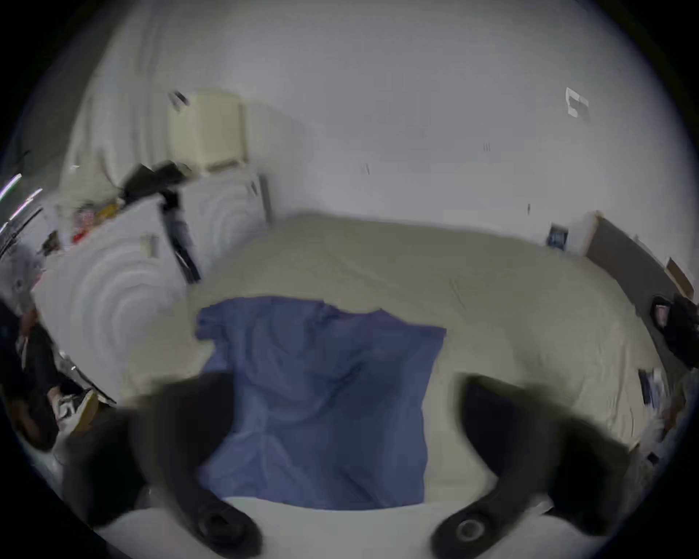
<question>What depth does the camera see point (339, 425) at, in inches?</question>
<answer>10.7 in</answer>
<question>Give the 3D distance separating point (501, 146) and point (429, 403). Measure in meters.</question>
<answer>1.186 m</answer>
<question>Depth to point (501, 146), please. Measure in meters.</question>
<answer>0.724 m</answer>
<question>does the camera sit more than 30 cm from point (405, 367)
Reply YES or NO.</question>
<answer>YES</answer>
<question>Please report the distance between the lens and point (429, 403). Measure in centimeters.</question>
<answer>29.7 cm</answer>
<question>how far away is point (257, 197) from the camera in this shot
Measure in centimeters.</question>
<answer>106.4 cm</answer>
